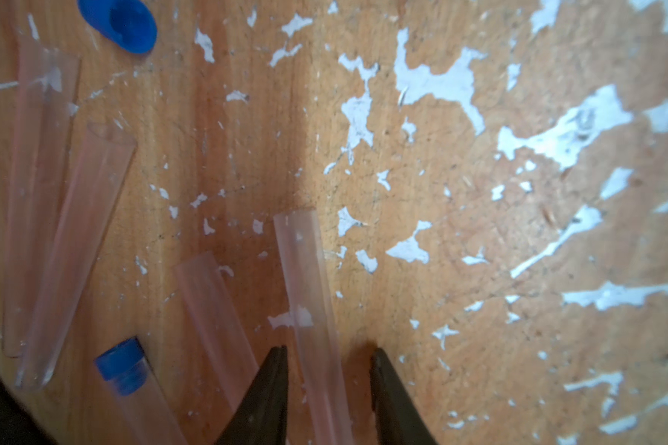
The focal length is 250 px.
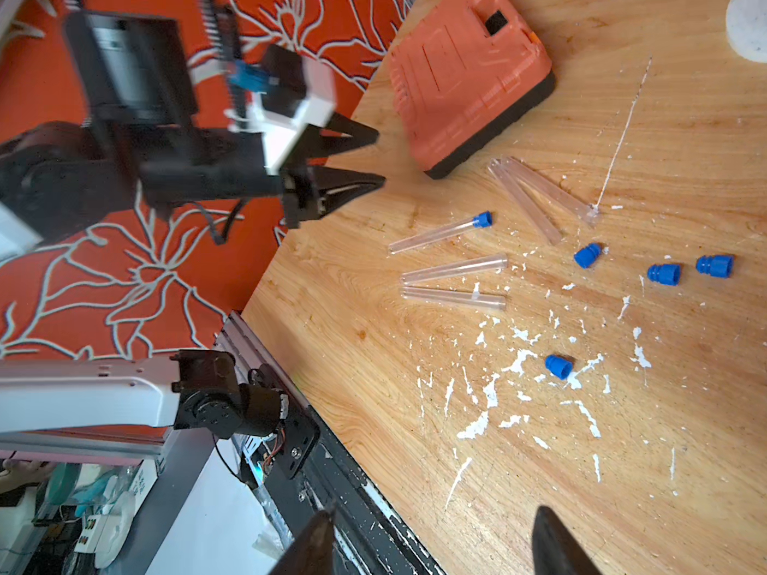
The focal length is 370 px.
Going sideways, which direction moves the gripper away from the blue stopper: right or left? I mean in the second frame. Left
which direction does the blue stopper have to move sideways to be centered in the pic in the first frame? Right
